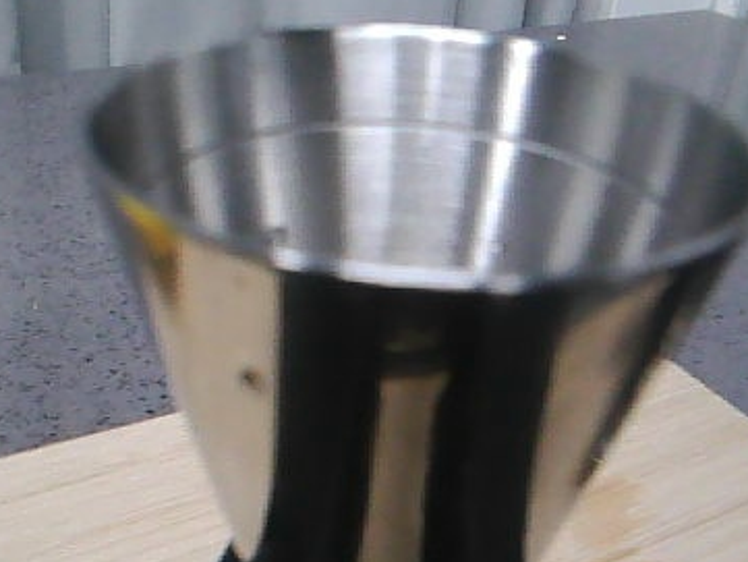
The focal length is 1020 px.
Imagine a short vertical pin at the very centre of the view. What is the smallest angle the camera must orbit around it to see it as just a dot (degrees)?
64 deg
